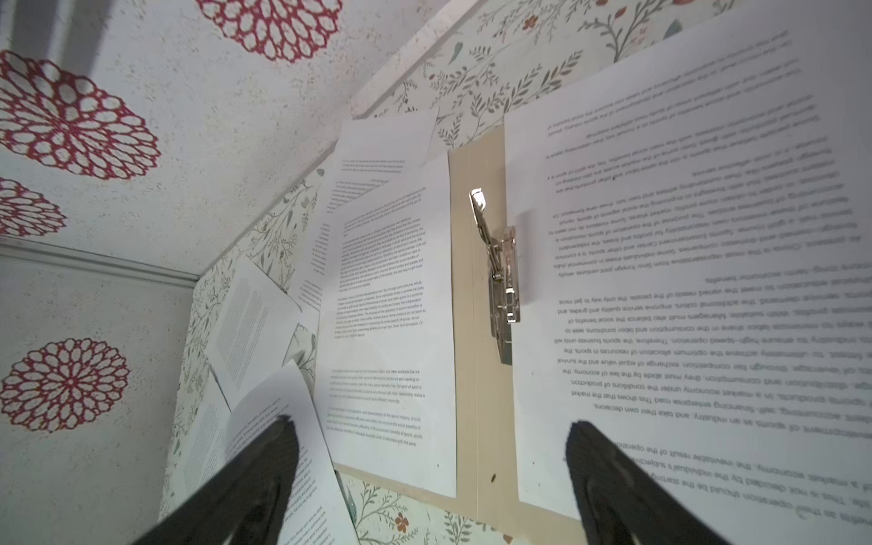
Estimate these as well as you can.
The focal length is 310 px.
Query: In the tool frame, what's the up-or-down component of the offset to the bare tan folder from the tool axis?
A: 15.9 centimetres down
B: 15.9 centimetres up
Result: A
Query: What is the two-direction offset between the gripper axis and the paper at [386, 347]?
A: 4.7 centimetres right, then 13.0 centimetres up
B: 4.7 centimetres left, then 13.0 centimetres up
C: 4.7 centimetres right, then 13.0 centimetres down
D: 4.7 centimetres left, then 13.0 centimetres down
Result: D
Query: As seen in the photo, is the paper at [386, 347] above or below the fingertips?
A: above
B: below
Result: A
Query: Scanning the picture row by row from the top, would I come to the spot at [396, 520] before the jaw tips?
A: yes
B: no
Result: B
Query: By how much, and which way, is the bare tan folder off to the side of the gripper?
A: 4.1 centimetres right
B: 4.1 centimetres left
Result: A
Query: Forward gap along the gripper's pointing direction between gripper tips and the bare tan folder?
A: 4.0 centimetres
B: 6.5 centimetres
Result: B
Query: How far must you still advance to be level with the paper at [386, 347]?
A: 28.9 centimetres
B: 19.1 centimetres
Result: B
